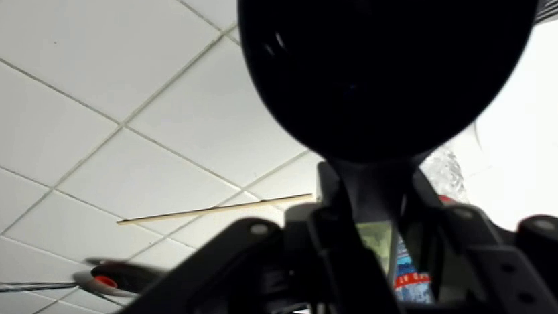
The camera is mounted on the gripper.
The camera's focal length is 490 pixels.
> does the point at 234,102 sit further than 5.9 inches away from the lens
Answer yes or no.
Yes
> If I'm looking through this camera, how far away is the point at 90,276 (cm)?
Somewhere near 55.6 centimeters.
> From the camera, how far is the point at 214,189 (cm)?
It's 41.0 centimeters away.
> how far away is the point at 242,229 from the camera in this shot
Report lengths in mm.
Maybe 121 millimeters.
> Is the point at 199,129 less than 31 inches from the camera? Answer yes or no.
Yes
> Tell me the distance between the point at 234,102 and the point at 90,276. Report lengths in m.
approx 0.338 meters
